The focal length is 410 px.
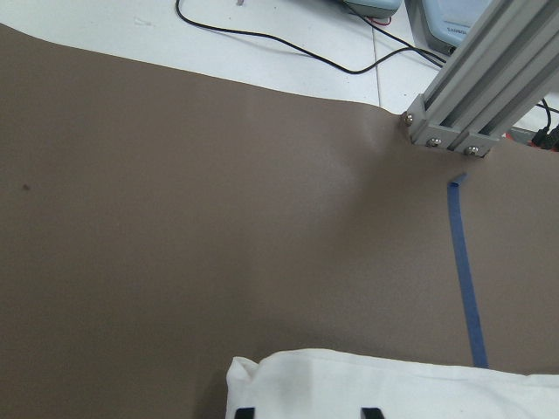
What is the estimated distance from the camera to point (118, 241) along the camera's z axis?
22.8 centimetres

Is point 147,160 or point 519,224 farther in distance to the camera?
point 519,224

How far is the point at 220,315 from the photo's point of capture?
0.727 ft

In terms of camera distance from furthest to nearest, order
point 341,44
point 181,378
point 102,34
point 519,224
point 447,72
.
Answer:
1. point 341,44
2. point 102,34
3. point 519,224
4. point 447,72
5. point 181,378

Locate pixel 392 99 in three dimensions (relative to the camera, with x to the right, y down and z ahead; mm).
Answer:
(139, -140, 502)

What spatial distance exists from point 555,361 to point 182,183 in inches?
10.36

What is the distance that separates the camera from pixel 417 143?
1.035 feet

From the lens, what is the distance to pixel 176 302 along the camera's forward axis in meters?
0.219

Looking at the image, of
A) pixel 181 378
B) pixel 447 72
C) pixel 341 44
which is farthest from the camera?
pixel 341 44

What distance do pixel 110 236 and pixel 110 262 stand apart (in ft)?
0.052

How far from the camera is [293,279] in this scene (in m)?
0.242

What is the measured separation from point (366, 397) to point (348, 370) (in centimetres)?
1.7

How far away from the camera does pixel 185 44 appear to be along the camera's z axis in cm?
46.4

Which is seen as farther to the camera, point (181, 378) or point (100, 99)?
point (100, 99)

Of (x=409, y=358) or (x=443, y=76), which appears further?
(x=443, y=76)

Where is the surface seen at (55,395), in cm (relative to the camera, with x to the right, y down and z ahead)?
(-10.3, 8.5, 18.6)

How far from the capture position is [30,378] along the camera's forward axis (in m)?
0.187

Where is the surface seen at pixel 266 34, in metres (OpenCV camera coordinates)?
(-0.016, -0.222, 0.507)

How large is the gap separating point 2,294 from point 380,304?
205mm

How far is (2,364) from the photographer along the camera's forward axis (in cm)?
18.7

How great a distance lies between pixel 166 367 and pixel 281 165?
5.76 inches

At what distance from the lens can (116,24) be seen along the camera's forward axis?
45.5 cm

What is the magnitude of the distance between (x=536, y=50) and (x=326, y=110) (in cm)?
14.0
